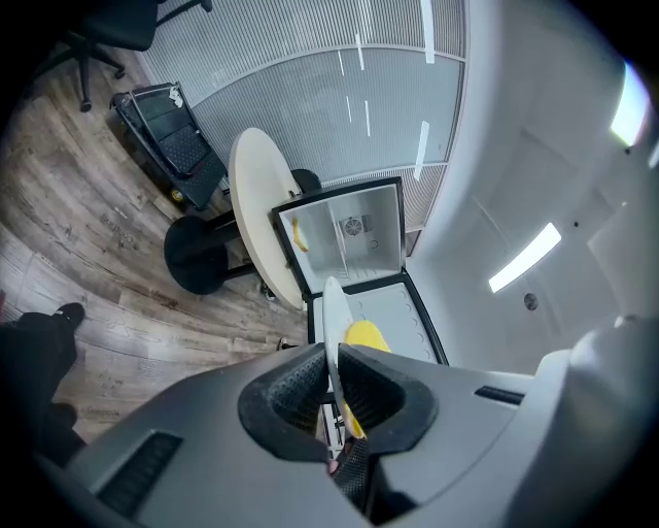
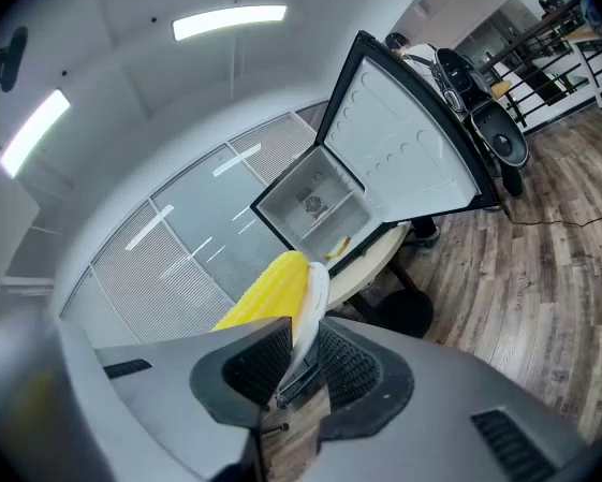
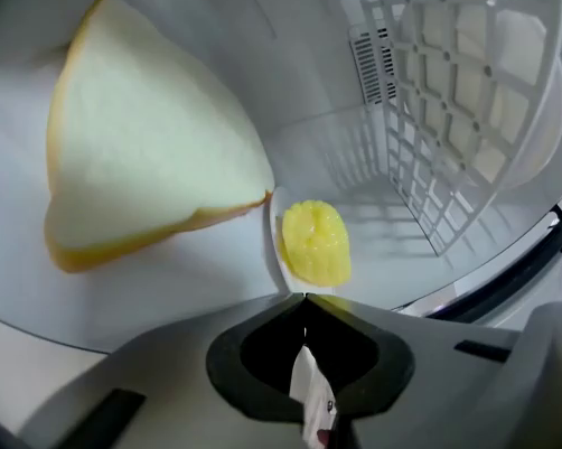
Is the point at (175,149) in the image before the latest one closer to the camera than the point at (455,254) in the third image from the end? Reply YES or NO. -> YES
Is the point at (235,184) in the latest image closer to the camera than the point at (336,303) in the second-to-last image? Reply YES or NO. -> YES
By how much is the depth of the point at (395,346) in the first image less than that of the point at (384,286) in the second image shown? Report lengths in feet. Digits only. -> 3.0
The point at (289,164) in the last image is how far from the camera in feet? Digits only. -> 0.7
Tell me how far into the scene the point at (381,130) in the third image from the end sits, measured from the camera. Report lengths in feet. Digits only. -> 3.5
